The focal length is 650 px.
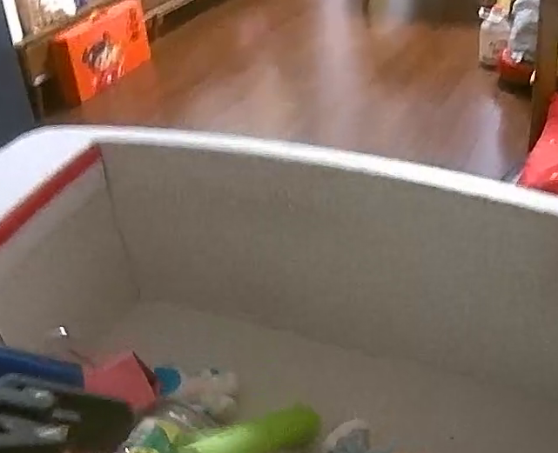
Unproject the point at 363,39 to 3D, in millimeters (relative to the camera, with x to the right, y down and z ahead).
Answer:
(354, -853, 2828)

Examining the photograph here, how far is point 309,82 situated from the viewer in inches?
97.29

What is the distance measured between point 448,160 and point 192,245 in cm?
168.3

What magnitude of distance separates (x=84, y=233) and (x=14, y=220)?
5.1 cm

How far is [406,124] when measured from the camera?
2.117 m

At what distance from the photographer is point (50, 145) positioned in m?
0.582

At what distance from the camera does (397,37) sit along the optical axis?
282.2cm

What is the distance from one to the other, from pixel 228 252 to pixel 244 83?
2.273 m

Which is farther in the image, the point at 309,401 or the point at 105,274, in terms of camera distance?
the point at 105,274

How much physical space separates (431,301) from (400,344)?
0.034 metres

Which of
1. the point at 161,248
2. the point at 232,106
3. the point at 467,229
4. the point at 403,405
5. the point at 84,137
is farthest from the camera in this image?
the point at 232,106

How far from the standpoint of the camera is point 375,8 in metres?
3.217

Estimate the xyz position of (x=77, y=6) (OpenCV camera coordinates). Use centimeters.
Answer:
(-85.6, -97.1, 258.3)

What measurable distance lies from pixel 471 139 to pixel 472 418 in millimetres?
1840

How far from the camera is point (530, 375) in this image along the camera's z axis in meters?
0.269

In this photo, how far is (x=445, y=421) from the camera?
27.8 cm

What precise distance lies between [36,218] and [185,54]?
273.2 cm

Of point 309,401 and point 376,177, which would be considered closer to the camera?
point 376,177

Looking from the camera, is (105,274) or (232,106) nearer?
(105,274)

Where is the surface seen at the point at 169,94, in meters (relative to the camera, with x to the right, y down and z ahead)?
(-0.432, -0.532, 2.515)

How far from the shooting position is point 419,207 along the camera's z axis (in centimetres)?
26.0

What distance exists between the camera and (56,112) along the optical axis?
252.2cm

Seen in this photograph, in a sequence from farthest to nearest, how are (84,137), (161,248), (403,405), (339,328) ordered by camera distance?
(84,137)
(161,248)
(339,328)
(403,405)
